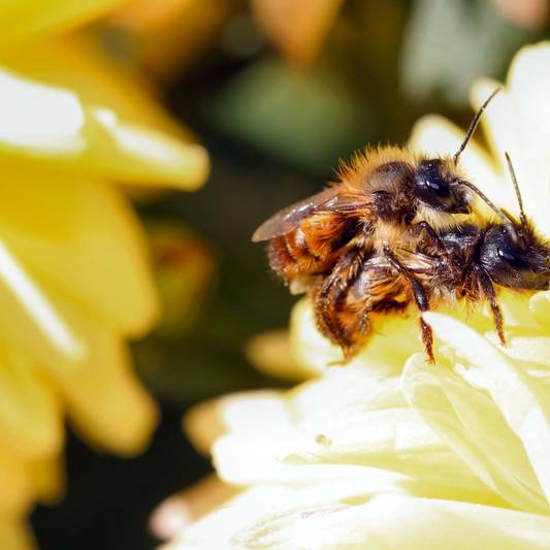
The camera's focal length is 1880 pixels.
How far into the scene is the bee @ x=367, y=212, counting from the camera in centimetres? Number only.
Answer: 9
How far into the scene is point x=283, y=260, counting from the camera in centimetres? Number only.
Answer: 10
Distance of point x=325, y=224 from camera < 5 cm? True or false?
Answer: false
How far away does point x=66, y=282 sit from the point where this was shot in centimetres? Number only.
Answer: 11
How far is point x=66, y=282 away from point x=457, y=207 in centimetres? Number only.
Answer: 3
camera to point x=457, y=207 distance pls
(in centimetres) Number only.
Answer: 9
